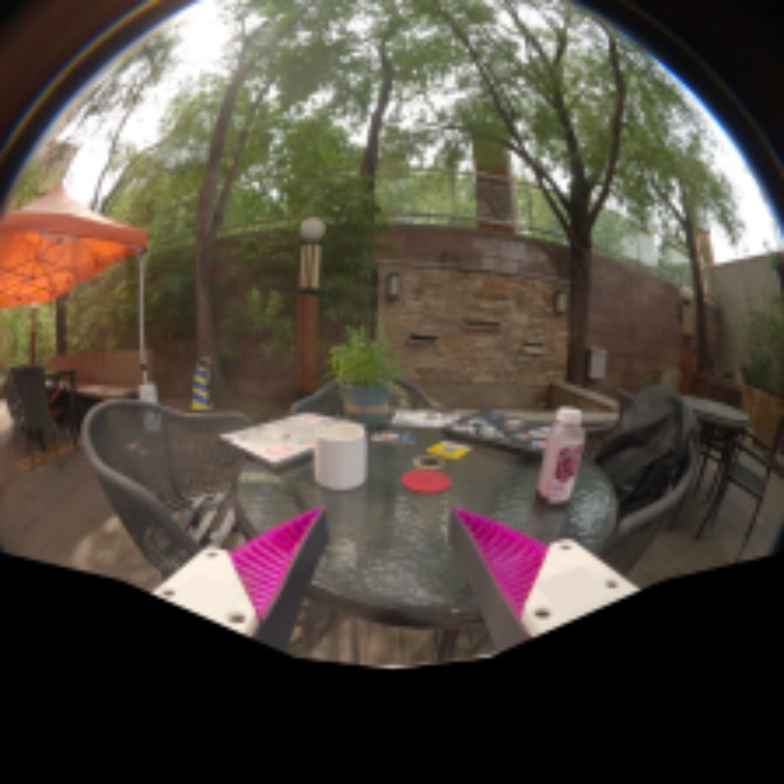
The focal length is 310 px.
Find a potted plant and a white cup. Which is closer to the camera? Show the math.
Potted plant: at (365, 369), depth ≈ 83.5 cm
White cup: at (341, 446), depth ≈ 48.5 cm
Compare the depths: 48.5 < 83.5
Closer to the camera: white cup
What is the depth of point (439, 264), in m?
3.226
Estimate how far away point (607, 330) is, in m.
3.495
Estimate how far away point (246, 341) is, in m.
2.969
